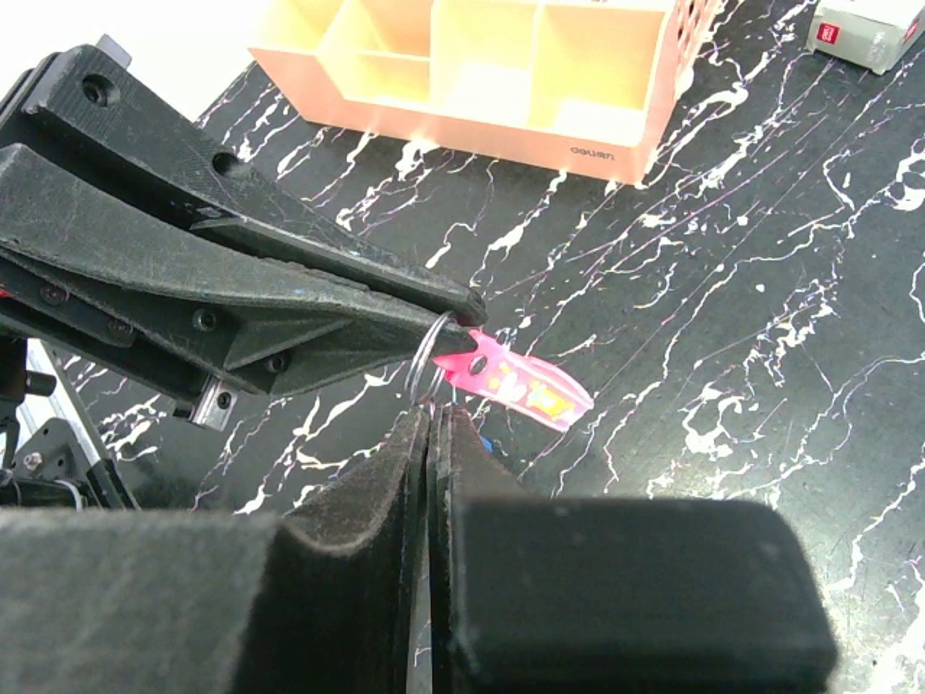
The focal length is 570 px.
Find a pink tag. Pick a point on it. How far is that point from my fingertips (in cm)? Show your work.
Where the fingertips would meet: at (432, 416), depth ≈ 14.9 cm
Pink tag: at (531, 386), depth ≈ 17.5 cm
Forward = object depth − fingertip depth = 17.5 − 14.9 = 2.6 cm
Right of the fingertips ≈ 2.9 cm
Down from the fingertips ≈ -0.6 cm
Total distance = √(forward² + right² + down²) = √(2.6² + 2.9² + (-0.6)²) = 3.9 cm
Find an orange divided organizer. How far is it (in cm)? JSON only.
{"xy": [570, 86], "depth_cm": 41.9}
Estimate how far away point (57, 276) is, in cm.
13.6
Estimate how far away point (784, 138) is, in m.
0.37
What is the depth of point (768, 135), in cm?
37.8
